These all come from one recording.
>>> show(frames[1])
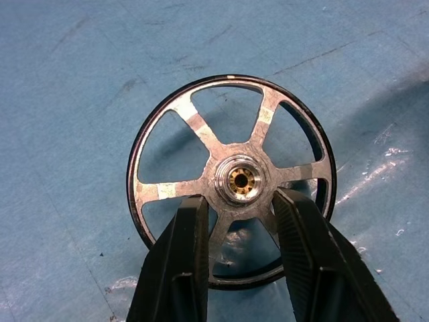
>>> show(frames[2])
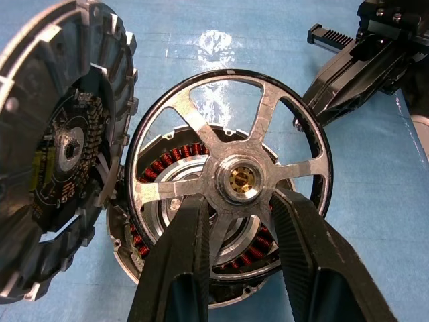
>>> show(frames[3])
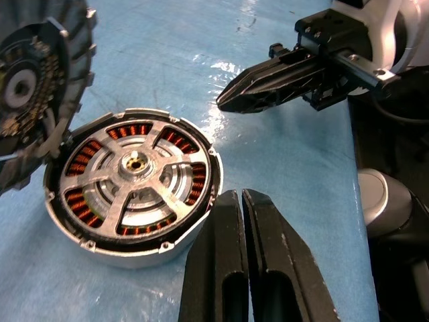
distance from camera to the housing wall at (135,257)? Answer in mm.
The depth at the housing wall at (135,257) is 126 millimetres.
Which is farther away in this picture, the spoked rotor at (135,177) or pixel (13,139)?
Comparing the spoked rotor at (135,177) with pixel (13,139), the object at greater depth is the spoked rotor at (135,177).
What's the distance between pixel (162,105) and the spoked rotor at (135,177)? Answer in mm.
The distance of pixel (162,105) from the spoked rotor at (135,177) is about 93 millimetres.
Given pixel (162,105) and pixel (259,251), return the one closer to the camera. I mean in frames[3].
Checking pixel (162,105) against pixel (259,251), the one with less depth is pixel (259,251).
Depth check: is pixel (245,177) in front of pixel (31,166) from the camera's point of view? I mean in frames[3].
No
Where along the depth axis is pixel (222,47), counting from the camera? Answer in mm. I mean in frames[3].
From the lens, pixel (222,47) is about 282 millimetres away.
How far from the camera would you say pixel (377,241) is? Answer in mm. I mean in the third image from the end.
The estimated depth of pixel (377,241) from the camera is 121 millimetres.
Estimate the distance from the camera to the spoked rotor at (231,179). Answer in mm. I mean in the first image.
By my estimate, the spoked rotor at (231,179) is 92 millimetres from the camera.
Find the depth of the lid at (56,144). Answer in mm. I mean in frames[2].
Seen from the camera, the lid at (56,144) lies at a depth of 83 millimetres.
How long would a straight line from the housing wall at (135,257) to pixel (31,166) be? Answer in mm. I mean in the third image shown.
The distance of the housing wall at (135,257) from pixel (31,166) is about 67 millimetres.
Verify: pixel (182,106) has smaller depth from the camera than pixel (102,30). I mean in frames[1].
Yes
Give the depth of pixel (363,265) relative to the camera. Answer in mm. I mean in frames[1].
Pixel (363,265) appears at a camera distance of 61 millimetres.
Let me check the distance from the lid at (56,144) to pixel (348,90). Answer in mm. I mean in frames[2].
The distance from the lid at (56,144) to pixel (348,90) is 152 millimetres.
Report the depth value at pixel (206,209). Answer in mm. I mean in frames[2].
The depth of pixel (206,209) is 87 millimetres.
